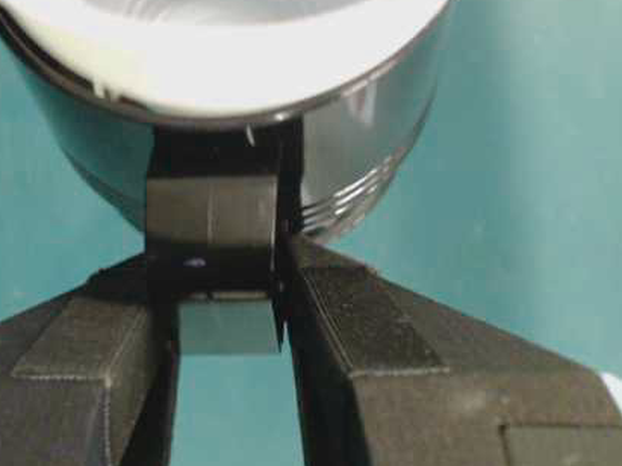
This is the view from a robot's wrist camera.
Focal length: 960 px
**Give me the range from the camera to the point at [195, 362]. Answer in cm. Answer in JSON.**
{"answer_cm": 25.1}

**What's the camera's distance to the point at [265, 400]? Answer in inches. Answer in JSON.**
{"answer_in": 9.8}

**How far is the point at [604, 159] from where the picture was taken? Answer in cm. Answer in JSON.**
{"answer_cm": 25.1}

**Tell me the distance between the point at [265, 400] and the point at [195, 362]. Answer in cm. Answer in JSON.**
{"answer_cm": 2.1}

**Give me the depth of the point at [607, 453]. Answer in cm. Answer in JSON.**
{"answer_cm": 8.0}

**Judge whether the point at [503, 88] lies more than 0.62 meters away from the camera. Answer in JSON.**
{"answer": false}

